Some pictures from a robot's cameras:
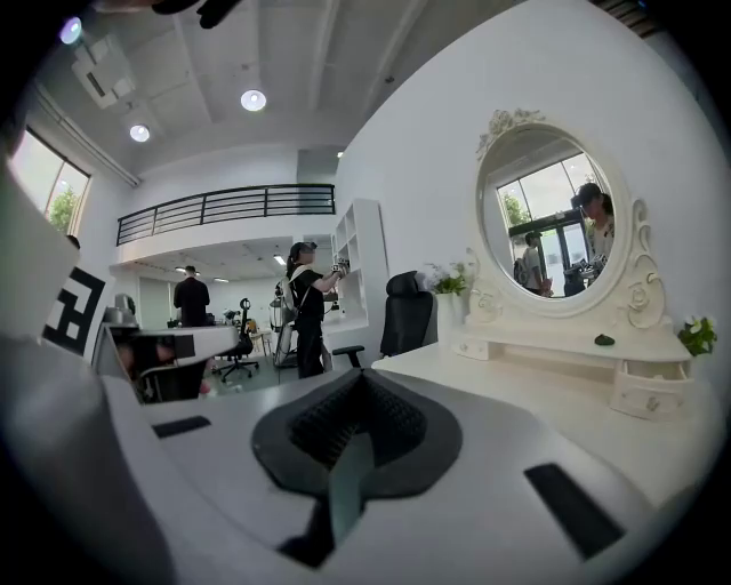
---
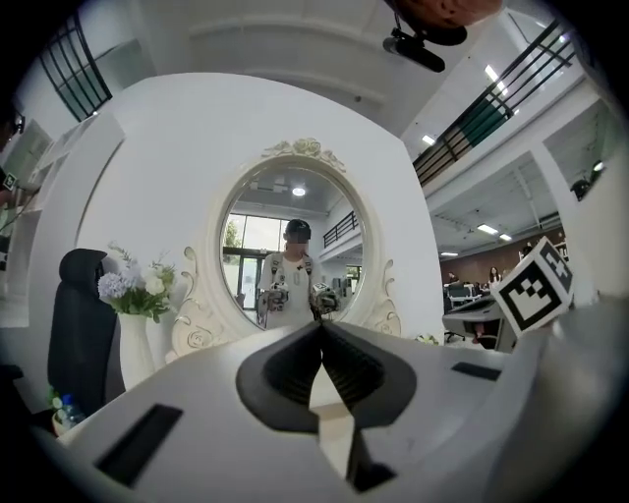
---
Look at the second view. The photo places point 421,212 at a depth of 0.7 metres.
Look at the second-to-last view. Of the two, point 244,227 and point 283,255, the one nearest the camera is point 244,227.
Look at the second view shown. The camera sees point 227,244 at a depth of 0.4 metres.
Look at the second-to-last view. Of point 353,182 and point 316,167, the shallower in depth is point 353,182.
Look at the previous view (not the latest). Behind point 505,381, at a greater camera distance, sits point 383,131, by 0.9 metres.
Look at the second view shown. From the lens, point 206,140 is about 0.4 metres away.
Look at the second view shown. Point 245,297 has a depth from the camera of 0.4 metres.
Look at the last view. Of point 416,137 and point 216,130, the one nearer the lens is point 216,130.
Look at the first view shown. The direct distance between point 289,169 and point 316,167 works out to 0.7 metres.
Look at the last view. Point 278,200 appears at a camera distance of 0.5 metres.
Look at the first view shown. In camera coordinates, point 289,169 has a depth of 3.4 metres.
